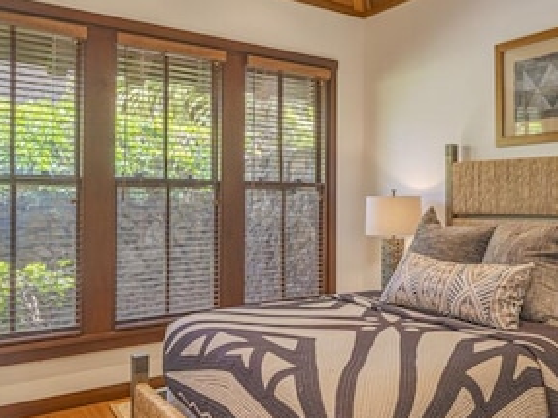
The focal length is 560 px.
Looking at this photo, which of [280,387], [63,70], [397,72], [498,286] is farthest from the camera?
[397,72]

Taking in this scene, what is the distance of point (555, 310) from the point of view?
2.33 meters

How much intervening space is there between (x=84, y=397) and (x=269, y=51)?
2716 mm

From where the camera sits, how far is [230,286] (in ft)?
14.2

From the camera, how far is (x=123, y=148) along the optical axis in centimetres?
398

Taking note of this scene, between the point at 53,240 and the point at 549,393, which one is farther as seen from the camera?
the point at 53,240

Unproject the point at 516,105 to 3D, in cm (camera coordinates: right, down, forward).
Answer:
(155, -67, 341)

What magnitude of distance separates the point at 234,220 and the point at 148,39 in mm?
1384

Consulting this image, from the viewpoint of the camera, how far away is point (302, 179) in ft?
15.4

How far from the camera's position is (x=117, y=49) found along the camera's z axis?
3933 mm

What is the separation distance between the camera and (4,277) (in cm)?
368

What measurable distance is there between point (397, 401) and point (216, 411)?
810mm

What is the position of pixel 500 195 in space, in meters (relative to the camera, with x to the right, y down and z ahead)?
(1.45, -0.09, 3.45)

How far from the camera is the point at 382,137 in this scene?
15.5 ft

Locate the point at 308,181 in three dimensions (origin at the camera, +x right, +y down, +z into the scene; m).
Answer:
(0.27, -0.23, 4.73)

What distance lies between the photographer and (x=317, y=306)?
2882 millimetres

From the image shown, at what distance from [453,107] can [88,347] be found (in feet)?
9.63

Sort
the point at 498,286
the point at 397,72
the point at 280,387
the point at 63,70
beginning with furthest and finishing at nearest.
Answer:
the point at 397,72, the point at 63,70, the point at 498,286, the point at 280,387

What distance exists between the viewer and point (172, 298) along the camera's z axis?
4147 mm

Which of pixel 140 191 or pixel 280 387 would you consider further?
pixel 140 191

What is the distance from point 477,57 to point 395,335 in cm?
241

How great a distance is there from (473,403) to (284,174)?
311cm
